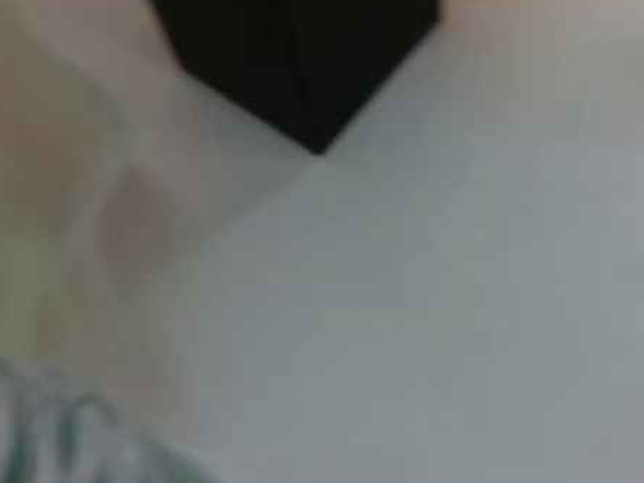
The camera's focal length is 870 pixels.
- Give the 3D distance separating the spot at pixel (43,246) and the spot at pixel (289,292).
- That's roughly 88 mm.
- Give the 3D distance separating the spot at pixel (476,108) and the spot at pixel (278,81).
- That's roughly 73 mm.
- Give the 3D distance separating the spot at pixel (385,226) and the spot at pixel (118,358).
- That's roughly 97 mm.
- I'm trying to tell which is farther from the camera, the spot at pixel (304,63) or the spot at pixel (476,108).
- My answer is the spot at pixel (476,108).
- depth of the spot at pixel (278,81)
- Roughly 275 mm.
